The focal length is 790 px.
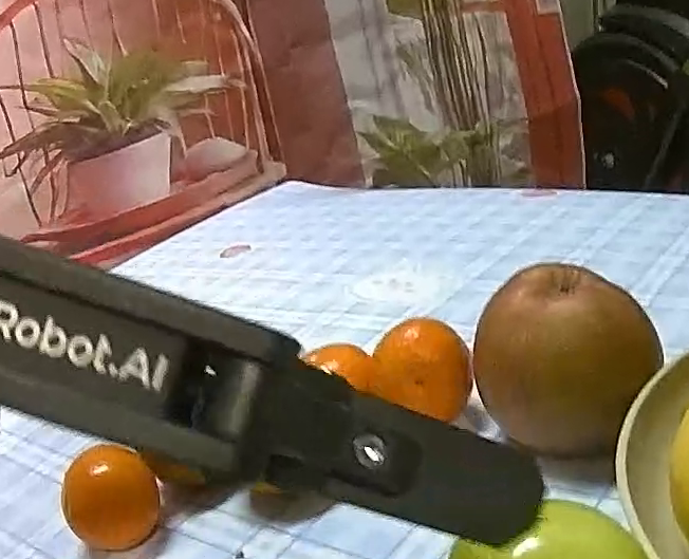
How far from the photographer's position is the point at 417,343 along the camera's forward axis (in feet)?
0.914

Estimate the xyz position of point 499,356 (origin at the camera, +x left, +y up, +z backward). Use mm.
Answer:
(-48, -24, -243)

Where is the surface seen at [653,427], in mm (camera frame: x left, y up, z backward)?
(-90, -42, -216)

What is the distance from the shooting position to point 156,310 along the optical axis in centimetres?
8.7

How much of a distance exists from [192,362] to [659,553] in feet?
0.429

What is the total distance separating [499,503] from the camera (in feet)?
0.406

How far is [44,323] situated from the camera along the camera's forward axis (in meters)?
0.084

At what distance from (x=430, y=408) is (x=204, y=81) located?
84.8 centimetres

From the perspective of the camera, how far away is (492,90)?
1193 mm

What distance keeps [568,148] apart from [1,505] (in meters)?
1.110

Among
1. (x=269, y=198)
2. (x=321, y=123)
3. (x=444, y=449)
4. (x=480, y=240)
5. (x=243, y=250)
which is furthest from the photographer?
(x=321, y=123)

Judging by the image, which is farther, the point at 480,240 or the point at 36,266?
the point at 480,240

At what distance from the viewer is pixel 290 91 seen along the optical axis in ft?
3.553

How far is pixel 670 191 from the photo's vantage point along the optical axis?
1241 mm

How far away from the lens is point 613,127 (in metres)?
1.304

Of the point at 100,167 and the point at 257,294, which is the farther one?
the point at 100,167

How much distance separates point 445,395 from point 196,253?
0.374 m

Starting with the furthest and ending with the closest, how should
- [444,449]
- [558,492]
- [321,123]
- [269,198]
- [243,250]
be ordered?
[321,123]
[269,198]
[243,250]
[558,492]
[444,449]

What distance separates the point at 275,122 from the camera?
42.75 inches

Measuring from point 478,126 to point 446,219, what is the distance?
70.3 cm

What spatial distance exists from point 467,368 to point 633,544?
5.19 inches

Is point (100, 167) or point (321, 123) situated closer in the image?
point (100, 167)

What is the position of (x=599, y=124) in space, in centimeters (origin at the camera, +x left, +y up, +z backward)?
(-43.6, 28.7, -133.5)
